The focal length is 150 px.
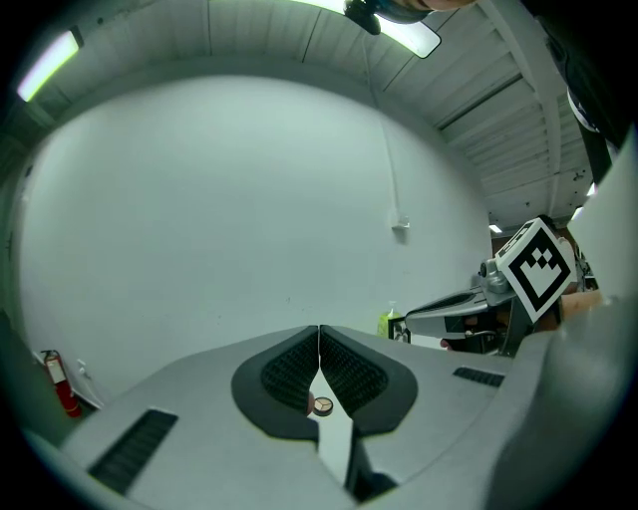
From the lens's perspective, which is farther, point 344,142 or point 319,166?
point 344,142

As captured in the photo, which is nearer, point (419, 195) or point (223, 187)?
point (223, 187)

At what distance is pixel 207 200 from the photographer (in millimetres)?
483

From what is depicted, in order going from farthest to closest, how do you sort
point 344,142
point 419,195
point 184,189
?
point 419,195
point 344,142
point 184,189

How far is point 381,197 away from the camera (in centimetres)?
72.5

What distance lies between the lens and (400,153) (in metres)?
0.823

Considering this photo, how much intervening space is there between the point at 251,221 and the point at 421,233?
2.982 ft

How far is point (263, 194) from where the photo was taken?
0.550 metres

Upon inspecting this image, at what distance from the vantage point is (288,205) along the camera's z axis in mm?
577

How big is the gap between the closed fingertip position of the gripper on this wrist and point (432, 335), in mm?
126

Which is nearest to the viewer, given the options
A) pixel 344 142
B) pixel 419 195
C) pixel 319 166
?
pixel 319 166

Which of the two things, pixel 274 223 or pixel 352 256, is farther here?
pixel 352 256

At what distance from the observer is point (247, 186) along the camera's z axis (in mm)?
533

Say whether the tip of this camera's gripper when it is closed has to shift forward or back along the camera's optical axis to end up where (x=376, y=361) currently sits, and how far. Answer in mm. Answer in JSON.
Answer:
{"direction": "back", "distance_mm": 49}

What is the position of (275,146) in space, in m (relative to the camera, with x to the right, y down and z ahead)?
(-0.191, -0.476, 0.577)

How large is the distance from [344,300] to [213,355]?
1.957 ft

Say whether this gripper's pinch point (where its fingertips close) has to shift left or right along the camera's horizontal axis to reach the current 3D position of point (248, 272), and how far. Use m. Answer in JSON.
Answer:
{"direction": "left", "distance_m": 0.260}

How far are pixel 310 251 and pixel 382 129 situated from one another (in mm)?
967

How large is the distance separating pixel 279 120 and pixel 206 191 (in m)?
0.499

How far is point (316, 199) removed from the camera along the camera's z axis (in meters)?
0.614

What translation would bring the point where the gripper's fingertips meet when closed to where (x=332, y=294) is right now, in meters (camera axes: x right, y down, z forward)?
(0.049, 0.114, 0.492)

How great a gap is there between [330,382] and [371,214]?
71.2 centimetres

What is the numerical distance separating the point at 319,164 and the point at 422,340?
3.195 ft

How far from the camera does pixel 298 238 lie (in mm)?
579

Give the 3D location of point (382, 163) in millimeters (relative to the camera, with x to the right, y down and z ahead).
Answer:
(366, -517, 755)

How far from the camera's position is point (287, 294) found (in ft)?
1.804

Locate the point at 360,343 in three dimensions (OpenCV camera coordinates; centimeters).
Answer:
(2.5, 5.3, 8.0)
